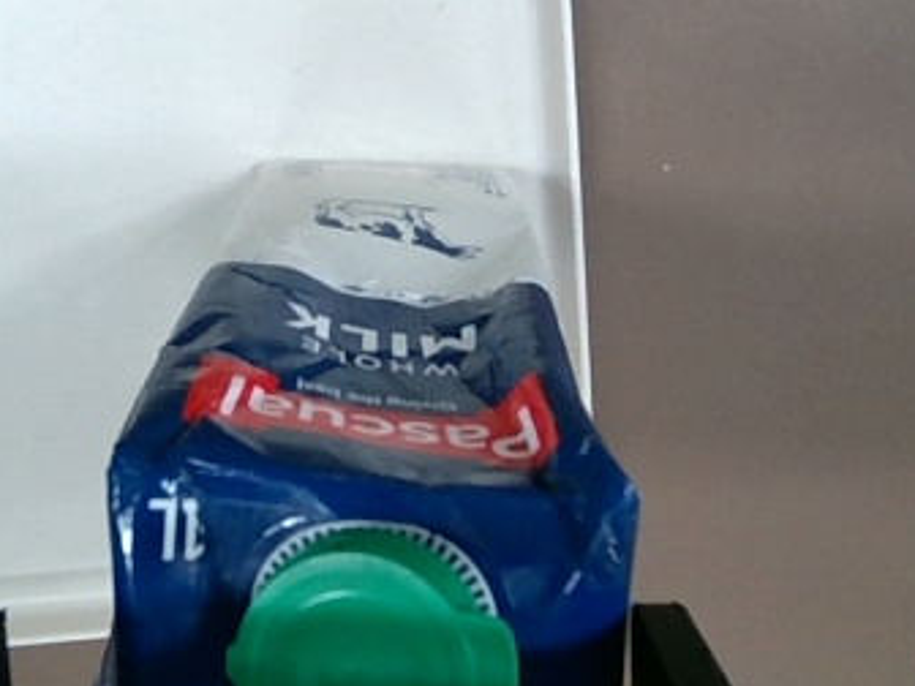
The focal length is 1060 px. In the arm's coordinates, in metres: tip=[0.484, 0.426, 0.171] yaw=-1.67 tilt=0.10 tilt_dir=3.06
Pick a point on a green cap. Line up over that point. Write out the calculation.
Green cap: at (368, 665)
Where the gripper would land: (321, 624)
Error right in the image ≈ 0.008 m
Error up in the image ≈ 0.016 m (measured parallel to the ground, though from here the point appears below the landing spot)
Image right, in the arm's axes = (cos(yaw), sin(yaw)) = (cos(-1.67), sin(-1.67)) = (-0.099, -0.995)
Image up, in the arm's axes = (-sin(yaw), cos(yaw)) = (0.995, -0.099)
Move = error right · image right + error up · image up = 0.008 · (-0.099, -0.995) + 0.016 · (0.995, -0.099) = (0.015, -0.010) m
Target = tip + move = (0.484, 0.426) + (0.015, -0.010) = (0.499, 0.416) m
Length of the move = √(0.015² + (-0.010)²) = 0.018 m
Lined up already (within 0.02 m)? 0.018 < 0.02, so yes
